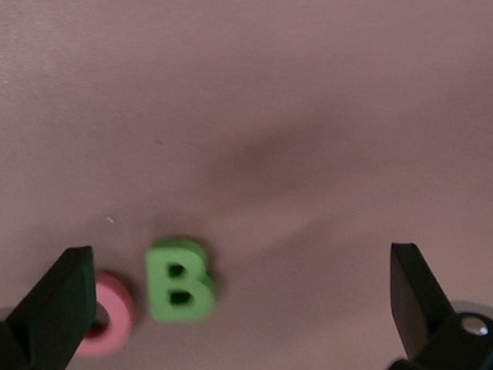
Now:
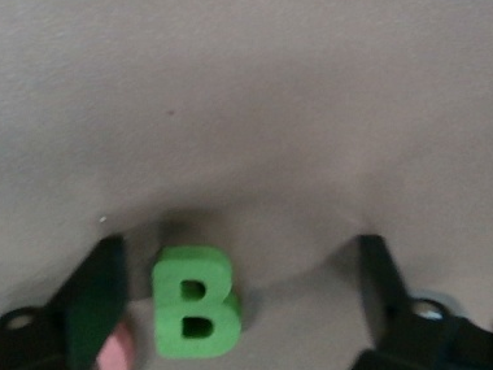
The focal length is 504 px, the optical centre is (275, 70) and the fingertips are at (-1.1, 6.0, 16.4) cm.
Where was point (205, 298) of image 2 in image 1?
[185, 277]
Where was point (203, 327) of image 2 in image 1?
[185, 298]
